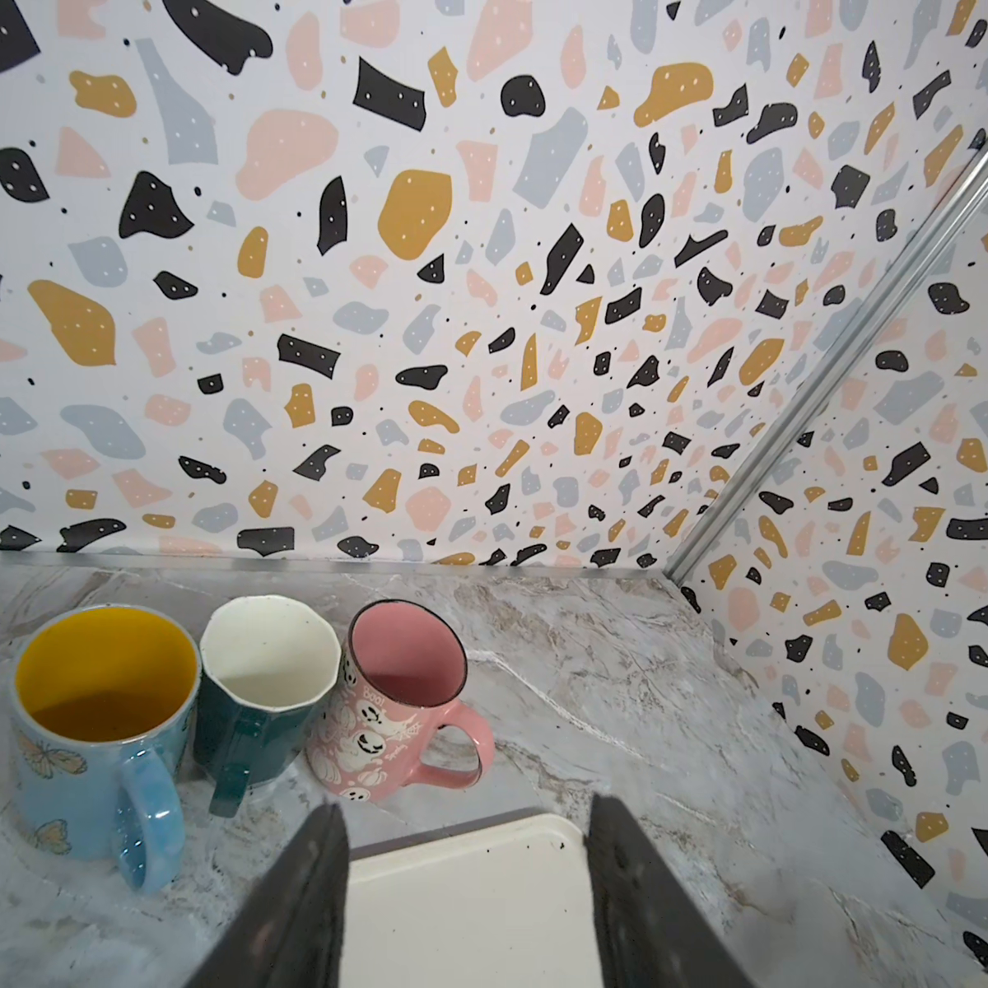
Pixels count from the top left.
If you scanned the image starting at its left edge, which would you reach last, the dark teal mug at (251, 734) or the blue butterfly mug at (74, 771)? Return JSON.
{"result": "the dark teal mug"}

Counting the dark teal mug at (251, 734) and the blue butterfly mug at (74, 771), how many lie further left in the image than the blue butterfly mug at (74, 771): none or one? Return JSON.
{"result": "none"}

